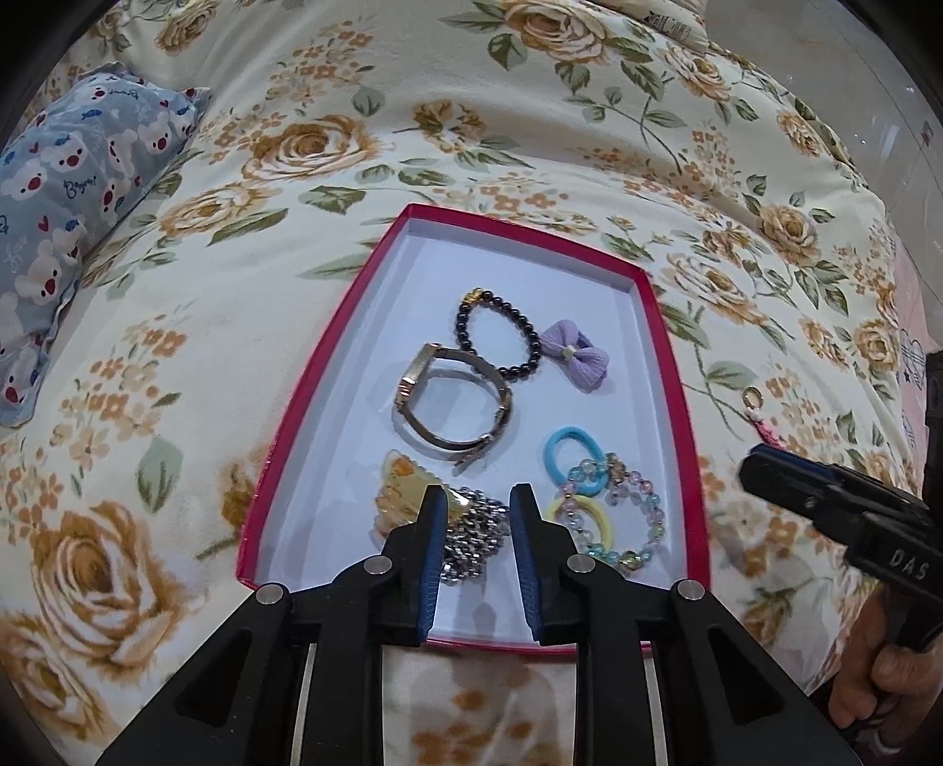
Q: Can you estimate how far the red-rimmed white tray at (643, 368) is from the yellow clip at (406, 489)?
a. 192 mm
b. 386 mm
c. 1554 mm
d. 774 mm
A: a
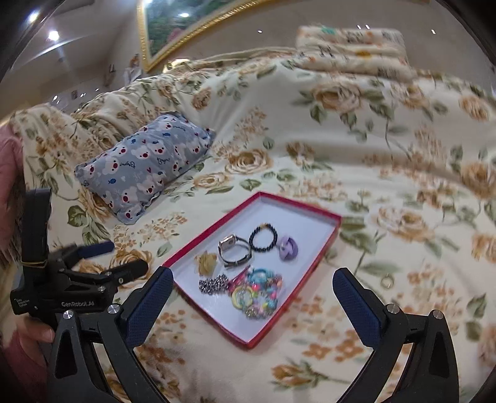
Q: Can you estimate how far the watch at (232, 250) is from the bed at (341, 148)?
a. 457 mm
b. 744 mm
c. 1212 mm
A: a
